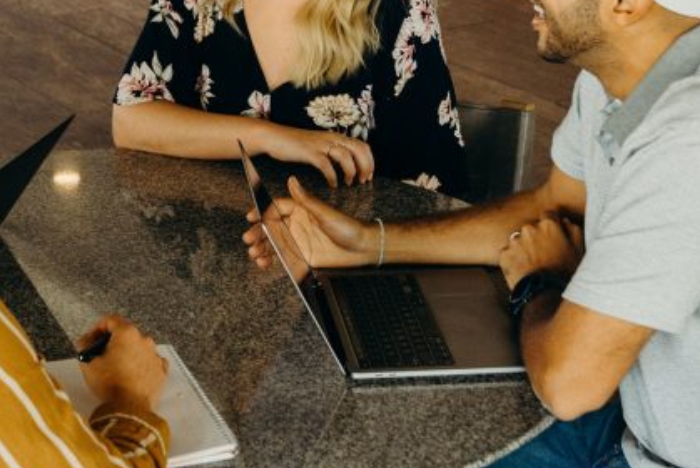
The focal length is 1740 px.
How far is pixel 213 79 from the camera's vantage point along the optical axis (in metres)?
2.66

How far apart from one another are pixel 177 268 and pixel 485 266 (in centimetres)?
38

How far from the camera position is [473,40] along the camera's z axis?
5.61 meters

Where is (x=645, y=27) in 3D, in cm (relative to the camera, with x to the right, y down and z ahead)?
(31, -22, 188)

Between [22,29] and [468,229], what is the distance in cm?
382

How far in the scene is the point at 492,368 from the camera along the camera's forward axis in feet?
6.22

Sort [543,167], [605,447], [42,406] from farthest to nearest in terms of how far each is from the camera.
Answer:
[543,167] → [605,447] → [42,406]

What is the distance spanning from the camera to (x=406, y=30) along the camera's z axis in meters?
2.63

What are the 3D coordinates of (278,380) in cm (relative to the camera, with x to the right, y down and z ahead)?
(-8, 16, 187)

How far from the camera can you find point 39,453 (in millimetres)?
1439

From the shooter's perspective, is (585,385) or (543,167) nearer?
(585,385)

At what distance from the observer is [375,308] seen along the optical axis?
2.03 metres

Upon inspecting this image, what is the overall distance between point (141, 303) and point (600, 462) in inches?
22.1

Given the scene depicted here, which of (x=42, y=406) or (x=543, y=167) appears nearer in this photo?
(x=42, y=406)

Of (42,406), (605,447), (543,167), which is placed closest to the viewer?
(42,406)

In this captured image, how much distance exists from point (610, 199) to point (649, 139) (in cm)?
7

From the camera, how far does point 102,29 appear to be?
5.77 metres

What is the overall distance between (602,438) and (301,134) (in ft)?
2.13

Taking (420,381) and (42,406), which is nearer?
(42,406)

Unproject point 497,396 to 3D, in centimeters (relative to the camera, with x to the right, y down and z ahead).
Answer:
(15, 17, 186)

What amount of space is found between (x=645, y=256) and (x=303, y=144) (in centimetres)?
82

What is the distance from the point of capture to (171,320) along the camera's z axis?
200 cm

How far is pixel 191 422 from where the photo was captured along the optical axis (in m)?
1.75
